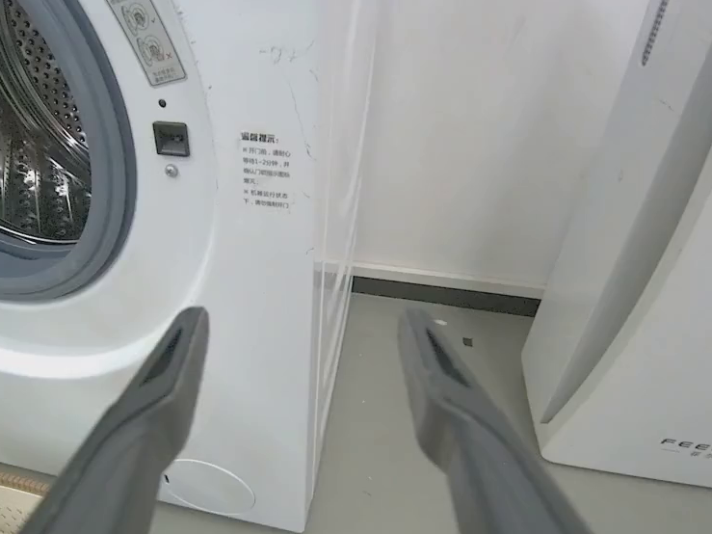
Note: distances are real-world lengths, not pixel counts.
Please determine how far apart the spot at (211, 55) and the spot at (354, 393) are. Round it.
60 centimeters
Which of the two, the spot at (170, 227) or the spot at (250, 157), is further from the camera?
the spot at (170, 227)
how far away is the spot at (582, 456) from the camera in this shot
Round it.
66 centimeters
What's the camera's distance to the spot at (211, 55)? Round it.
25 centimeters
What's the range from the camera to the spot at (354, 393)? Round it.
76 centimeters
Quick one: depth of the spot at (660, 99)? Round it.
48 centimeters
